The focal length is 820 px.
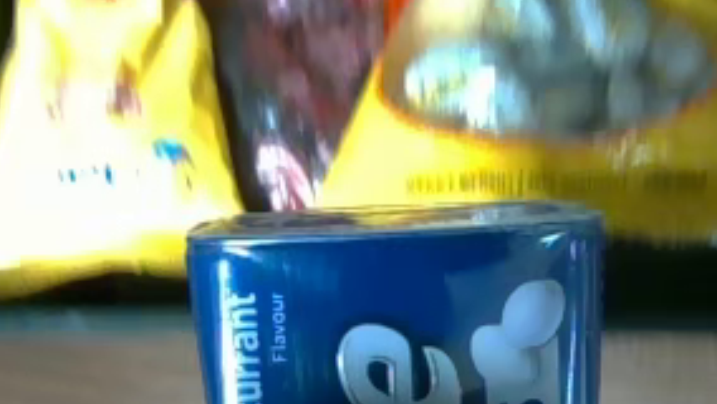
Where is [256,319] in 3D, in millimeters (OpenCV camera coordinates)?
(-9, 11, 73)

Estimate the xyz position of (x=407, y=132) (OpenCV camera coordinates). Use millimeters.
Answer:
(11, -15, 181)

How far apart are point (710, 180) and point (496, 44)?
5.3 cm

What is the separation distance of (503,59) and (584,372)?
0.11 m

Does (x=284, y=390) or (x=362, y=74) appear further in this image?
(x=362, y=74)

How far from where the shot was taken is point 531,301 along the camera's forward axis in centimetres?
7.3

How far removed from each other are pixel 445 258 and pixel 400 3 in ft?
0.49

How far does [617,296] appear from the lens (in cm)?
16.4

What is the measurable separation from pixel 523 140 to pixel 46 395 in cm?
17.2

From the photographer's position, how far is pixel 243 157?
0.671 ft

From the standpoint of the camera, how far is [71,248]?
0.613 feet

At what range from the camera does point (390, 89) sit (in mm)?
186

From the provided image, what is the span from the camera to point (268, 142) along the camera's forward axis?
20.4cm

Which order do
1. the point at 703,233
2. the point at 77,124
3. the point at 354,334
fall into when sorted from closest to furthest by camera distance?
the point at 354,334 < the point at 703,233 < the point at 77,124

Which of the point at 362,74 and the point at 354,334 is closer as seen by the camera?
the point at 354,334

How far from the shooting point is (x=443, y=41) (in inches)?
7.23

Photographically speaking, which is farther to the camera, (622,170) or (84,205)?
(84,205)

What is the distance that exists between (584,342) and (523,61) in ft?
0.36

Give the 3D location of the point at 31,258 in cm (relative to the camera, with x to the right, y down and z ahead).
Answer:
(-7.3, 1.3, 19.0)

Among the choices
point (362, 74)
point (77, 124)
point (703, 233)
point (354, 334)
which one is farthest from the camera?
point (362, 74)

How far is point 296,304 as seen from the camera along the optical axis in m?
0.07

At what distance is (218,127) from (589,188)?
0.287 ft

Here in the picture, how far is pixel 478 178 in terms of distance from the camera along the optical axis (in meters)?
0.17
